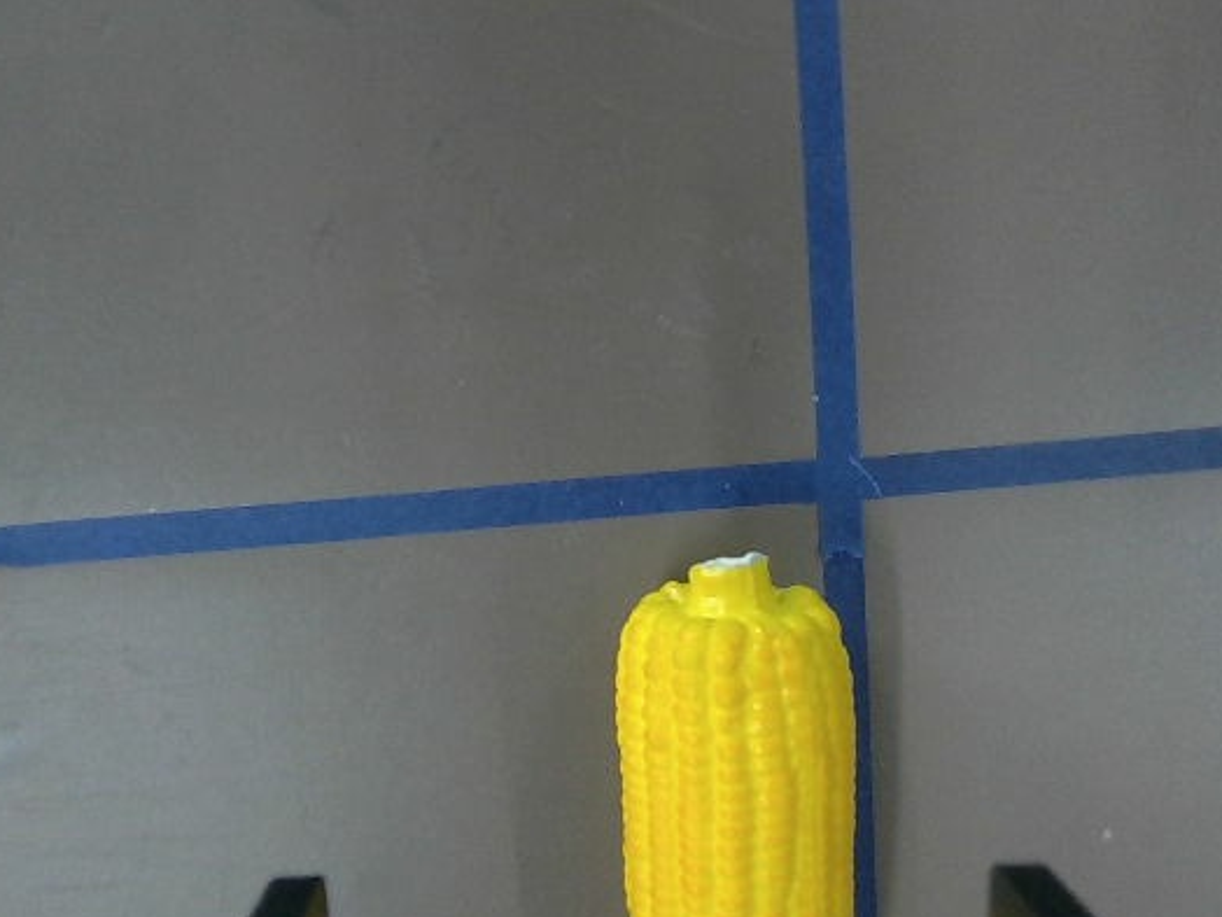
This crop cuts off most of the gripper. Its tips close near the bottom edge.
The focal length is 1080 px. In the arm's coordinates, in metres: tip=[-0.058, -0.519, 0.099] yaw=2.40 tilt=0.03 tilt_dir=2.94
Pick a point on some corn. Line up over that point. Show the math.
Corn: at (735, 670)
Where the gripper would land: (622, 750)
Gap right in the image ≈ 0.022 m
Gap up in the image ≈ 0.019 m
Image right, in the arm's axes = (cos(yaw), sin(yaw)) = (cos(2.40), sin(2.40)) = (-0.737, 0.675)
Image up, in the arm's axes = (-sin(yaw), cos(yaw)) = (-0.675, -0.737)
Move = gap right * image right + gap up * image up = 0.022 * (-0.737, 0.675) + 0.019 * (-0.675, -0.737) = (-0.029, 0.001) m
Goal = tip + move = (-0.058, -0.519) + (-0.029, 0.001) = (-0.087, -0.518) m
Distance to move = sqrt((-0.029)^2 + 0.001^2) = 0.029 m
Lined up to begin with (within 0.02 m)? 0.029 >= 0.02, so no
